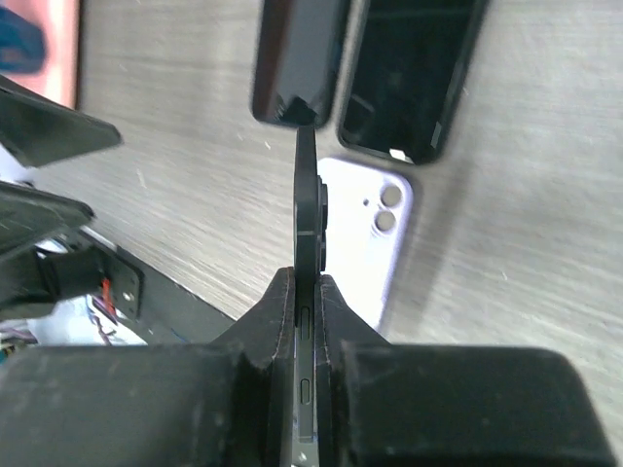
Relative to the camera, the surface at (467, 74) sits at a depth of 0.219 m.
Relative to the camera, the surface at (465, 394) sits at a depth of 0.031 m.
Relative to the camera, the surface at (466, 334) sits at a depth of 0.242 m.
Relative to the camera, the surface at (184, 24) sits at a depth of 0.356 m.
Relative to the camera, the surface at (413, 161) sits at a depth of 0.234 m.
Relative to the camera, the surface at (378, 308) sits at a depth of 0.277 m.
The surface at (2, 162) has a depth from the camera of 0.648 m.
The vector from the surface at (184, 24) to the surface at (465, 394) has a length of 0.409 m.
